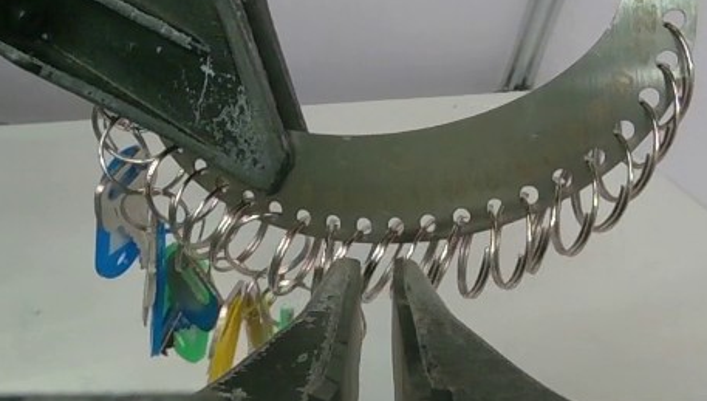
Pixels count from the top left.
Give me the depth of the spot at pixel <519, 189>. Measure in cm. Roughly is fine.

14 cm.

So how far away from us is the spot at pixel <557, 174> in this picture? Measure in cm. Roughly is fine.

Its depth is about 13 cm.

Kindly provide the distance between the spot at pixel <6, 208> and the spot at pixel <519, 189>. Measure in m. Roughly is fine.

Straight line: 0.47 m.

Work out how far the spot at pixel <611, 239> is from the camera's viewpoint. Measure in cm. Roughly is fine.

It's about 62 cm away.

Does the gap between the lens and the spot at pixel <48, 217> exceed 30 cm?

Yes.

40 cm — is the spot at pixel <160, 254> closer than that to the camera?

Yes.

